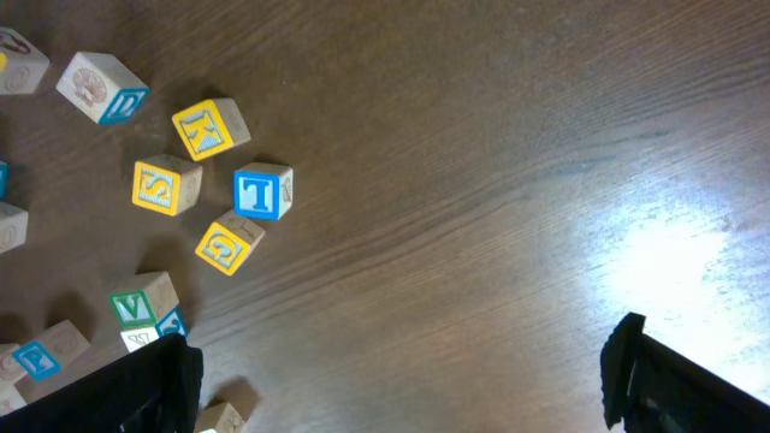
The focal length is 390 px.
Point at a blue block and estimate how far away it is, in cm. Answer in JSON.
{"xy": [255, 185], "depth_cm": 25.2}
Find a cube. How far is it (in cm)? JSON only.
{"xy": [166, 176], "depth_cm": 25.3}
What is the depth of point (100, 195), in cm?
29.5
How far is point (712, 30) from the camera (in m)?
0.23
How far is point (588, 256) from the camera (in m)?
0.29
